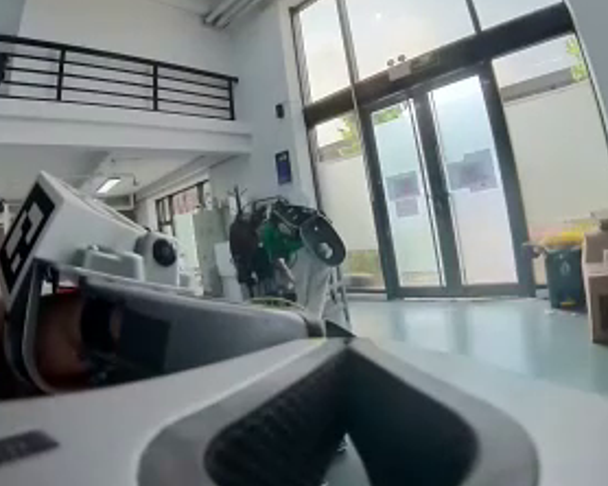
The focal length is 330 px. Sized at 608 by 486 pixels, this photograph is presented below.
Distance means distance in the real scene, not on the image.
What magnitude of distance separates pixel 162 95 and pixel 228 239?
2.05 m

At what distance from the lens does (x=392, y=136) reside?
11.043ft

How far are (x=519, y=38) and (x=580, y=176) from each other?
54.66 inches

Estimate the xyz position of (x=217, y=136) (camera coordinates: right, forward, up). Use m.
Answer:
(-1.181, 4.244, 1.386)

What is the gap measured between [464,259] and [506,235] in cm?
49.3

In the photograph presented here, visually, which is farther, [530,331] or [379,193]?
[379,193]

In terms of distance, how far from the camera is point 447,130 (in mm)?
2979

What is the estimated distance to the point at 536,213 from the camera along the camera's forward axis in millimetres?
2575

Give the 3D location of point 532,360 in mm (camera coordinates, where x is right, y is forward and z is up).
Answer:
(1381, 1777, -785)

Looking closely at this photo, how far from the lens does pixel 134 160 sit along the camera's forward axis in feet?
14.55

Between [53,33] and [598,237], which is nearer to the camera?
[598,237]

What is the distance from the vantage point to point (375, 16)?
316.3 centimetres

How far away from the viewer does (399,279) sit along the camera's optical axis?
3668 millimetres

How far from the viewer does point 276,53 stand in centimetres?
385.6

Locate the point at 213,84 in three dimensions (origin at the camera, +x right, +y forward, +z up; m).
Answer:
(-1.330, 4.275, 2.184)

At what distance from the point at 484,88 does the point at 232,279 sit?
140.76 inches

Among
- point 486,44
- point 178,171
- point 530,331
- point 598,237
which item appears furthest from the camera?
point 178,171

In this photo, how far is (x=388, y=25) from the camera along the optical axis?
10.119ft

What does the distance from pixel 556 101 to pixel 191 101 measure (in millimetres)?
4284

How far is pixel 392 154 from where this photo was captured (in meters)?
3.41

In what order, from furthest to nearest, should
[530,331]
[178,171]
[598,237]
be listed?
[178,171]
[530,331]
[598,237]

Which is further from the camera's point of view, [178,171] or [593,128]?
[178,171]

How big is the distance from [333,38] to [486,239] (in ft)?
9.74
